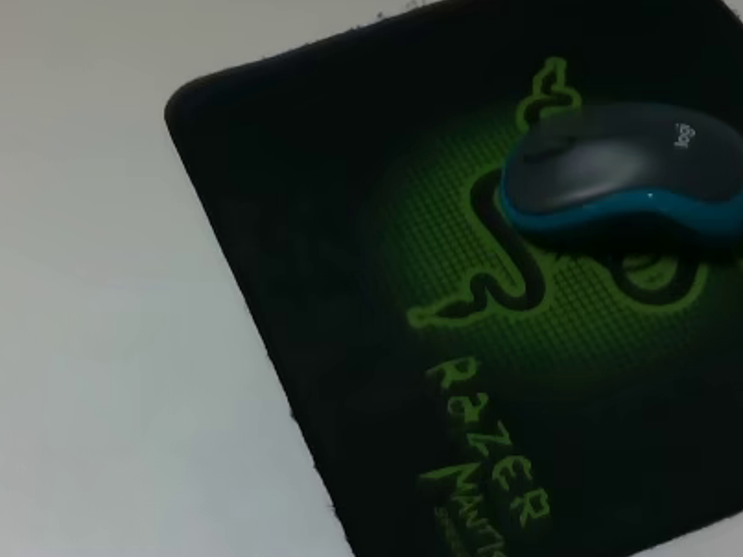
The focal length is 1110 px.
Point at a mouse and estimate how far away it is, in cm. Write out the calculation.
Pixel: (614, 170)
Edges: (627, 244), (630, 104)
Size in the image = √((630 - 627)² + (244 - 104)²) = 140 px
Real size ≈ 5.3 cm
Depth = focal length · real size / size in the image = 1110 · 5.3 / 140 = 42.0 cm
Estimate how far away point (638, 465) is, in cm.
38.9
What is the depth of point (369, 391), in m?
0.414
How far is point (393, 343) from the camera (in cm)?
42.5
